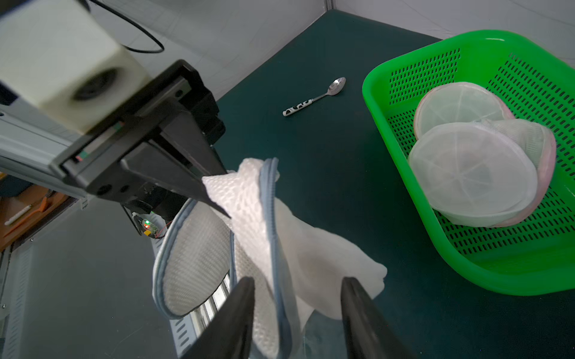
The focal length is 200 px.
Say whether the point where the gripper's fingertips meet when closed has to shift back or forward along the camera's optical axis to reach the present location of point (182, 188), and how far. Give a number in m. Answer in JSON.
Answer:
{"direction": "forward", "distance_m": 0.032}

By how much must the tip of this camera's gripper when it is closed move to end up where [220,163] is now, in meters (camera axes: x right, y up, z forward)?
(-0.051, 0.058, 0.041)

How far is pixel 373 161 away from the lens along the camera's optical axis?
418 mm

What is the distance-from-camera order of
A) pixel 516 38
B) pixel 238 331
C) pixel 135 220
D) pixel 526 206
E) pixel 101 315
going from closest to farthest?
pixel 238 331, pixel 526 206, pixel 516 38, pixel 101 315, pixel 135 220

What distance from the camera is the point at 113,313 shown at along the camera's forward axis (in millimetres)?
417

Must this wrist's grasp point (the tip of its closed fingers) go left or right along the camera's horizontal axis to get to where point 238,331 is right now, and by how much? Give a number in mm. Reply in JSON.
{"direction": "left", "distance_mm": 21}

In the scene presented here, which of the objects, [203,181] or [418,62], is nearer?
[203,181]

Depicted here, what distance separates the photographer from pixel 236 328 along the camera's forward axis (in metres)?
0.071

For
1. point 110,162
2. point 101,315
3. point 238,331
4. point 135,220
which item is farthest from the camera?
point 135,220

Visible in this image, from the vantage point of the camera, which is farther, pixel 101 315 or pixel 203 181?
pixel 101 315

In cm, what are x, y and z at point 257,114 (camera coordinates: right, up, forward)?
(-11.0, 16.6, 59.3)

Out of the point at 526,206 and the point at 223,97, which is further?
the point at 223,97

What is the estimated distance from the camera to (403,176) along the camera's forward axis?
0.290 m

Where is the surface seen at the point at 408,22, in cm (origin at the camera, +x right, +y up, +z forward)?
(32.1, 40.1, 56.8)

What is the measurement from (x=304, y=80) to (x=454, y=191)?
0.464m

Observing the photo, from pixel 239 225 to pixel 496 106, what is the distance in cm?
50.1

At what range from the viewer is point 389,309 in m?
0.298

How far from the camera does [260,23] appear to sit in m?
0.632

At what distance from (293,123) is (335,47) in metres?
0.306

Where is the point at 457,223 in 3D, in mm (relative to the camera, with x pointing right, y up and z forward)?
(242, -67, 300)

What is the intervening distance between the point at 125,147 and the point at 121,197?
3.7 cm

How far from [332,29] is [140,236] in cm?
82.4

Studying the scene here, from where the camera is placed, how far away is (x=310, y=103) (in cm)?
54.8

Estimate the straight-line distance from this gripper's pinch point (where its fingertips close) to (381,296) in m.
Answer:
0.278

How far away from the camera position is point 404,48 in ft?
1.816

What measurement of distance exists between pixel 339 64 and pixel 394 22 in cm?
20.2

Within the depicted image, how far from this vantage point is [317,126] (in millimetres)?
505
